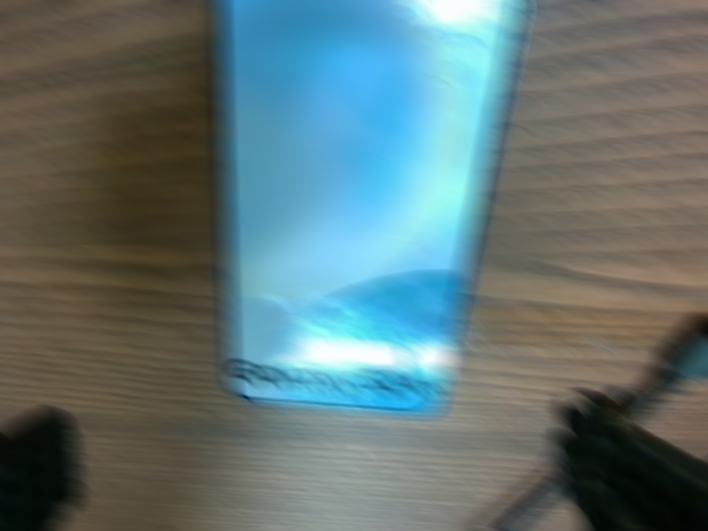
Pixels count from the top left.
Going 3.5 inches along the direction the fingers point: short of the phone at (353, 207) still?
nope
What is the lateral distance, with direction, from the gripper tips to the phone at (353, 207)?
right: 0.6 inches
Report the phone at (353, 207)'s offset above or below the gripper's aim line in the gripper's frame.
up: 1.0 inches
